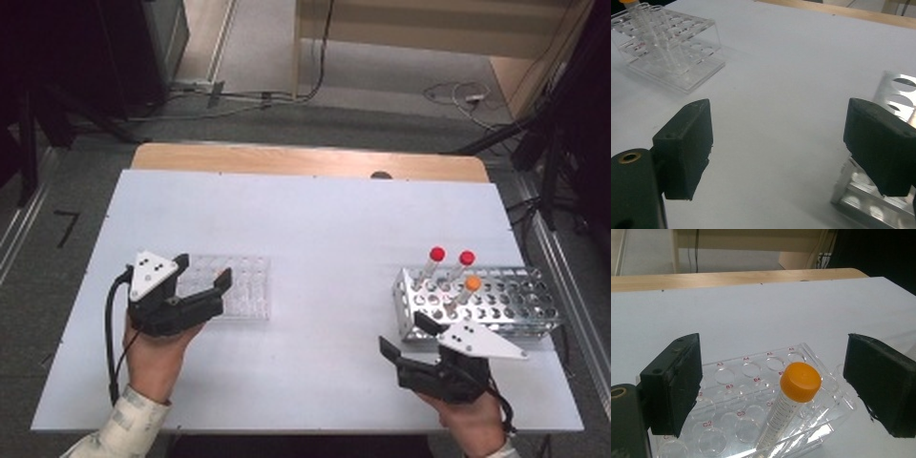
The orange-capped tube at x=793, y=396 and pixel x=711, y=371 differ in depth, and the closer of them is the orange-capped tube at x=793, y=396.
Of the two, pixel x=704, y=401 and pixel x=653, y=257, the one nearest the camera is pixel x=704, y=401.
Pixel x=656, y=290 sits 35.9 cm from the camera.
Pixel x=648, y=264 has a depth from the camera of 181.6 cm.
